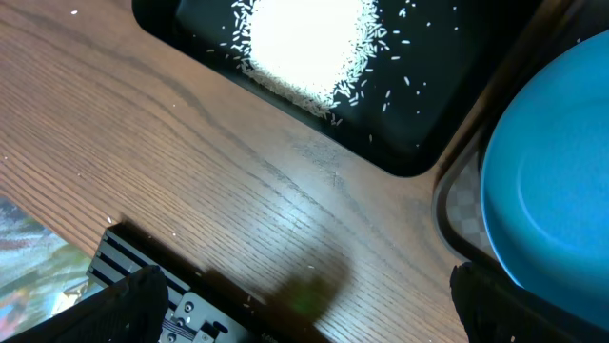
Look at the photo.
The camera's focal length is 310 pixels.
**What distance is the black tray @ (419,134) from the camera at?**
I'd say 9.9 inches.

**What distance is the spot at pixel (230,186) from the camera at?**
The depth is 11.6 inches.

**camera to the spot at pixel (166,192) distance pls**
About 12.1 inches.

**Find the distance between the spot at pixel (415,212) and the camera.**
Roughly 10.4 inches from the viewpoint.

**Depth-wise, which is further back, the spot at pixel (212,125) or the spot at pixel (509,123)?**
The spot at pixel (212,125) is further.

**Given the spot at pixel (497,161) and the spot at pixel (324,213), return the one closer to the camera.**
The spot at pixel (497,161) is closest.

